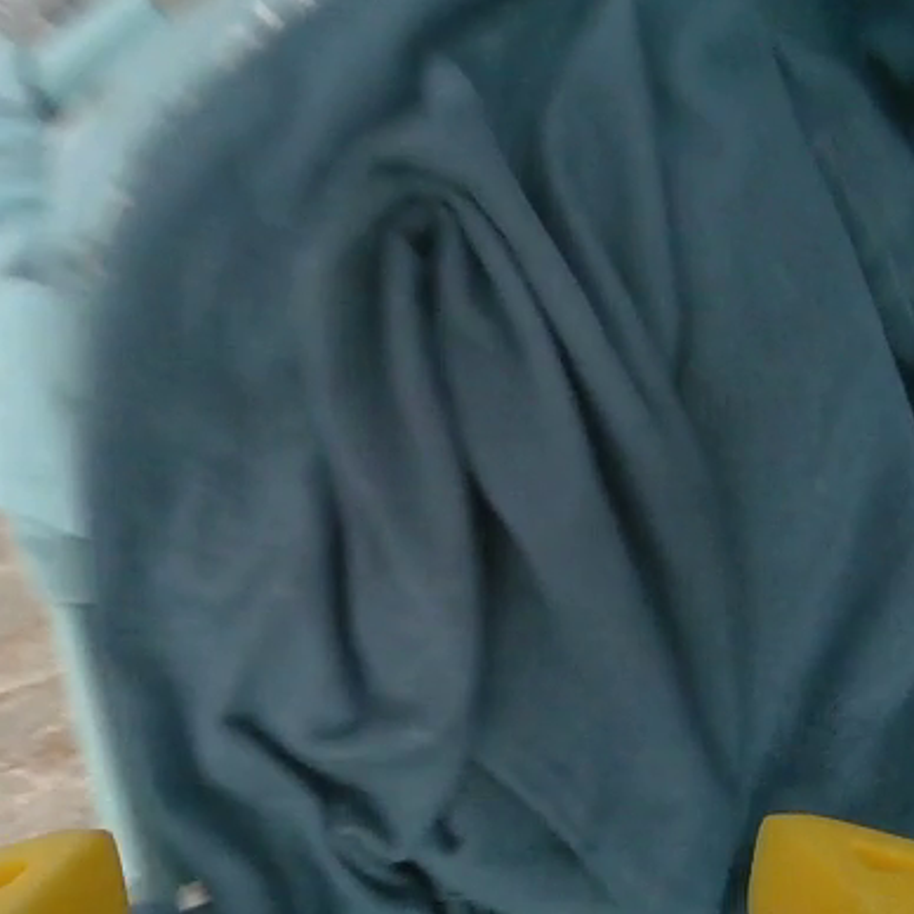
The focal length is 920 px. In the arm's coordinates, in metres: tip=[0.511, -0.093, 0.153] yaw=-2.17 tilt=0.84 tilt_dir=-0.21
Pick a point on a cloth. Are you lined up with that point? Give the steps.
Cloth: at (557, 528)
Where the gripper would land, going straight down: (597, 847)
Error right in the picture ~ 0.002 m
Error up in the picture ~ 0.050 m
Picture right, in the arm's axes = (cos(yaw), sin(yaw)) = (cos(-2.17), sin(-2.17)) = (-0.564, -0.826)
Picture up, in the arm's axes = (-sin(yaw), cos(yaw)) = (0.826, -0.564)
Move = error right * picture right + error up * picture up = 0.002 * (-0.564, -0.826) + 0.050 * (0.826, -0.564) = (0.040, -0.030) m
New position = tip + move = (0.511, -0.093) + (0.040, -0.030) = (0.551, -0.123) m
Length of the move = sqrt(0.040**2 + (-0.030)**2) = 0.050 m
Lined up (within 0.02 m)? 0.050 >= 0.02, so no
